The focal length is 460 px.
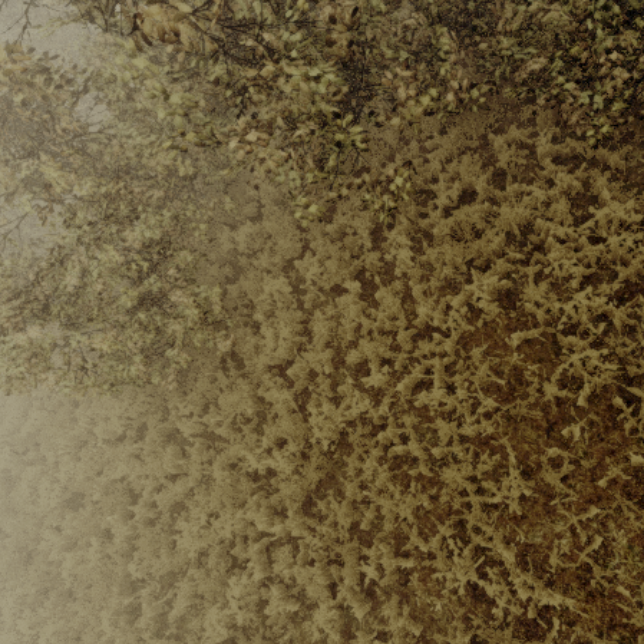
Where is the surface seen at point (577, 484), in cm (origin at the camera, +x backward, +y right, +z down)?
(-565, 300, 186)

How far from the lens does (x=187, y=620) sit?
25.8 ft

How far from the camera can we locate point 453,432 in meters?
6.16

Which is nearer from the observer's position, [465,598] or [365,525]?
[465,598]

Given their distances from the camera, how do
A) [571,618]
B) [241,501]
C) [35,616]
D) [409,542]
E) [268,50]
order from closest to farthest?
[268,50] < [571,618] < [409,542] < [241,501] < [35,616]

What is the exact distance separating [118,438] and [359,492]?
5.69 metres

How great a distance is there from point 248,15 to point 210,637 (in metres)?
8.52

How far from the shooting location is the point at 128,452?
937 centimetres

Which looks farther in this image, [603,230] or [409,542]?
[409,542]

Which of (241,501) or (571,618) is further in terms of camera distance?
(241,501)

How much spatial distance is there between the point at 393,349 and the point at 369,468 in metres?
1.78

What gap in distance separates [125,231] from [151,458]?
416cm

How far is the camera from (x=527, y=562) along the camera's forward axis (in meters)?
5.72

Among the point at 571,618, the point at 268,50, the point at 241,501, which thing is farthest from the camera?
the point at 241,501

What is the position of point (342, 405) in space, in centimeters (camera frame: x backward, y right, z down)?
(-717, 31, 122)

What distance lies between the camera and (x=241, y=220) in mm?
9732

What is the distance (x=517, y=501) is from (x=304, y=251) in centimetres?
535

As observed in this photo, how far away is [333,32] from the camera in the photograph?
178 inches

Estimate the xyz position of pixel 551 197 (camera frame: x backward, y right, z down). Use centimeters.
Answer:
(-660, 339, -187)

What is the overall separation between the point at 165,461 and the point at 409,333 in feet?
16.1

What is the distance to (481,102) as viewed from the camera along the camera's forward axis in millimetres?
6595

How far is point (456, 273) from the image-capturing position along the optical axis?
7.09 m

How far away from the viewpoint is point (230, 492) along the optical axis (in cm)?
751
